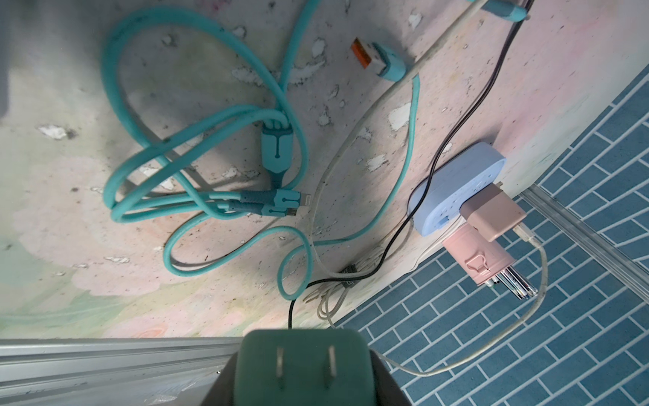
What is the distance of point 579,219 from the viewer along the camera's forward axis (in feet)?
2.249

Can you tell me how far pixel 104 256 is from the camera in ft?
0.381

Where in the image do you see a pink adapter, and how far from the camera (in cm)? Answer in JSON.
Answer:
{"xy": [493, 210], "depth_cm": 28.7}

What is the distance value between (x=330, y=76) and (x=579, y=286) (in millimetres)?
867

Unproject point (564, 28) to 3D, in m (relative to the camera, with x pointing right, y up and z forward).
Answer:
(0.173, 0.118, 0.205)

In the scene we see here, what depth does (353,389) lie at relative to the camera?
6.9 centimetres

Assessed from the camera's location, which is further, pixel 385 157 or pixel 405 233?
pixel 405 233

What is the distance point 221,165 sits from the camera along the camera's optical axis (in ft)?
0.383

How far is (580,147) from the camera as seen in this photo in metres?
0.589

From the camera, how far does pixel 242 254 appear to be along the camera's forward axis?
0.185 meters

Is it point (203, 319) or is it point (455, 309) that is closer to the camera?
point (203, 319)

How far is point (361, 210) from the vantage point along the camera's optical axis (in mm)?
244

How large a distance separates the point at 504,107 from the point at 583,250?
0.691 m

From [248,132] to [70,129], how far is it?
60mm

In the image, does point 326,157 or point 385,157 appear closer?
point 326,157

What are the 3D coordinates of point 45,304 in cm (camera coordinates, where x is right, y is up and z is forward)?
(-14.3, -4.8, 11.6)

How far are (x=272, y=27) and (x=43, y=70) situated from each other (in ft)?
0.219

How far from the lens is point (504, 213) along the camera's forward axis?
28.4cm
